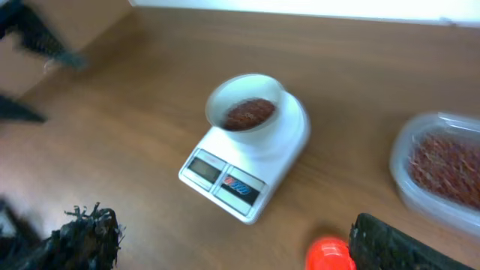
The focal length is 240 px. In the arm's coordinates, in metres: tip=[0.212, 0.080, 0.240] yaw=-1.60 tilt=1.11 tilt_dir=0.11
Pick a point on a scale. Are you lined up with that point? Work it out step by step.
Scale: at (234, 169)
Where the gripper would land if lowered vertically: below the picture
Offset right in the picture ≈ -0.071 m
Offset up in the picture ≈ 0.161 m
Picture right, in the arm's axes = (cos(yaw), sin(yaw)) = (cos(-1.60), sin(-1.60)) = (-0.029, -1.000)
Picture up, in the arm's axes = (-sin(yaw), cos(yaw)) = (1.000, -0.029)
Move = offset right × picture right + offset up × picture up = -0.071 × (-0.029, -1.000) + 0.161 × (1.000, -0.029) = (0.163, 0.066) m
New position = tip + move = (0.212, 0.080) + (0.163, 0.066) = (0.375, 0.146) m
Length of the move = √(0.163² + 0.066²) = 0.176 m
Lined up (within 0.02 m)? 0.176 ≥ 0.02, so no
